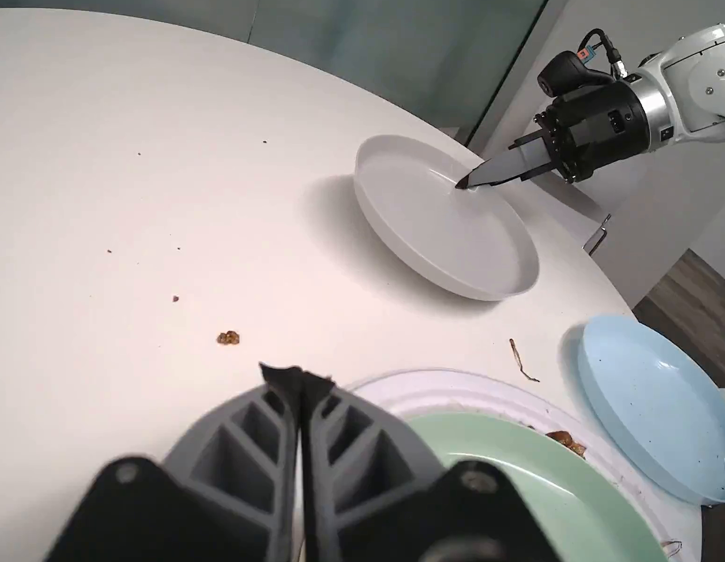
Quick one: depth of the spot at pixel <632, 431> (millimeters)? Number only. 342
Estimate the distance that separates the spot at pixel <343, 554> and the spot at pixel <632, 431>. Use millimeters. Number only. 352
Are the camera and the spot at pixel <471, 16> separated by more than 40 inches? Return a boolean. true
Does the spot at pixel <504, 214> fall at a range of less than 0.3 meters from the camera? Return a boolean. false
